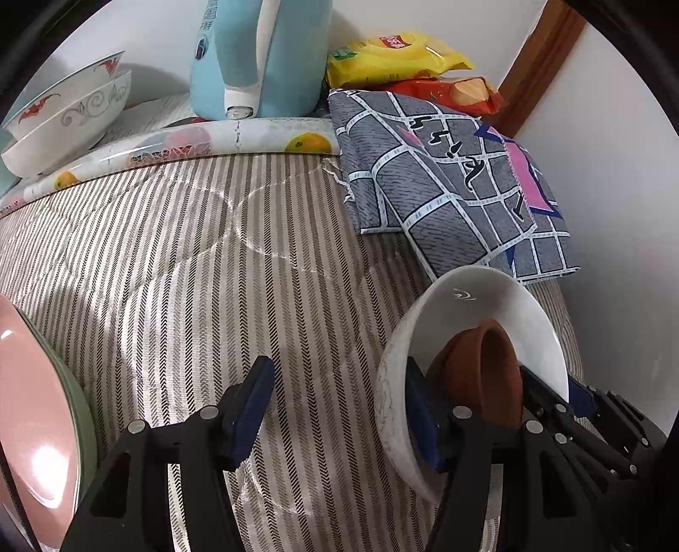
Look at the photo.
Say whether the spot at [239, 163] sits closer to the lens than the spot at [371, 156] does. Write 1 for yes and 0 for no.
0

Is the spot at [342, 90] nearer the camera than the spot at [519, 190], or is it the reverse? Tell me briefly.
I'd say the spot at [342, 90].

Estimate the distance between the camera and the spot at [343, 153]. No need to be exact. Tell me briefly.
Its depth is about 18 cm.

Tell me how far into the scene the spot at [449, 124] sits, measured from the camera. No need to be exact. Tell me briefly.
Somewhere near 18 cm.

depth of the spot at [338, 268]
No need to be exact. Tell me briefly.
Looks like 17 cm.

